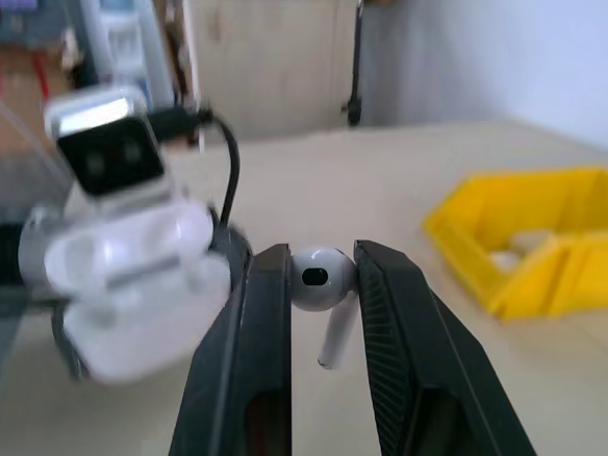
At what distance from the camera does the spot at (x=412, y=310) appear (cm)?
The distance from the camera to the spot at (x=412, y=310) is 6.9 cm.

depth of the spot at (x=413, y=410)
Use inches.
The camera sees the spot at (x=413, y=410) at a depth of 2.4 in.

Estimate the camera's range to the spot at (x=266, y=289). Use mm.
The camera is separated from the spot at (x=266, y=289) by 73 mm.

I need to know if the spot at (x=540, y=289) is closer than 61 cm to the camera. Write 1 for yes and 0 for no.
1

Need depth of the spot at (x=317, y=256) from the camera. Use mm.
Along the camera's viewing axis, the spot at (x=317, y=256) is 96 mm out.

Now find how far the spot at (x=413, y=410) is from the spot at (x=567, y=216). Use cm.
The estimated distance from the spot at (x=413, y=410) to the spot at (x=567, y=216) is 46.3 cm.

